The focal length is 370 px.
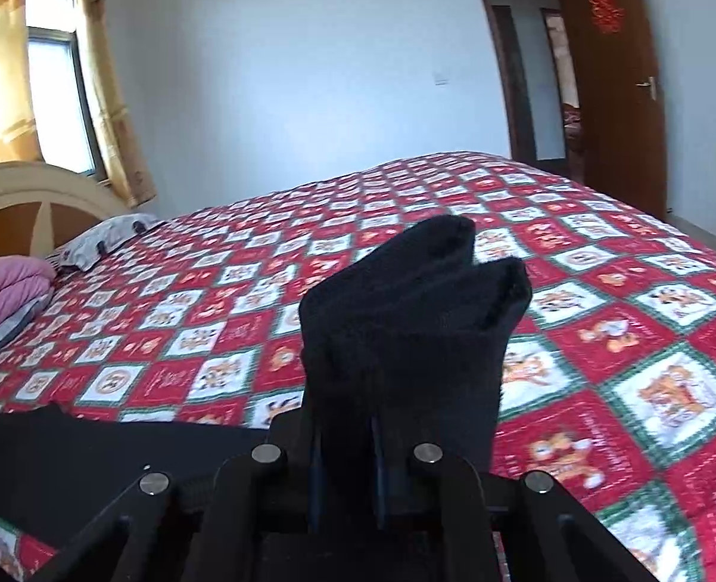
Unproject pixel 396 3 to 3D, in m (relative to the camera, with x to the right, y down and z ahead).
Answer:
(0.287, -1.927, 1.891)

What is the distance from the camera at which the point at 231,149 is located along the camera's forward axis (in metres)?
2.30

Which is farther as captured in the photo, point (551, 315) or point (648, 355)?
point (551, 315)

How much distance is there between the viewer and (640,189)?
1.92m

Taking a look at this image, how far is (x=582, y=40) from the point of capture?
1.90 metres

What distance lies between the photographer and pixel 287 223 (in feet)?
3.15

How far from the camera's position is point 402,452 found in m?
0.08

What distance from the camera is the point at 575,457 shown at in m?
0.17

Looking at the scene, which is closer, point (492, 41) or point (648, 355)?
point (648, 355)

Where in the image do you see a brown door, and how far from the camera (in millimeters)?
(605,73), 1828 millimeters

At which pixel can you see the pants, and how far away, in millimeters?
(99, 454), 267 millimeters

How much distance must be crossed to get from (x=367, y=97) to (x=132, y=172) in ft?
5.13

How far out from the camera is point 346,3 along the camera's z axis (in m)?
1.89

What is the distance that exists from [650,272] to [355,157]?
2.26 metres

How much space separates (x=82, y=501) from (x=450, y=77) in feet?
8.80

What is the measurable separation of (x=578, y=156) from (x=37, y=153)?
4.83 meters

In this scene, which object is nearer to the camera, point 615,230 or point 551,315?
point 551,315

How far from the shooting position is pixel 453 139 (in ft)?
7.65

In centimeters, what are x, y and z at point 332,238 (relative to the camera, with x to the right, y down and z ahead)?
(-5.1, -10.5, 72.9)
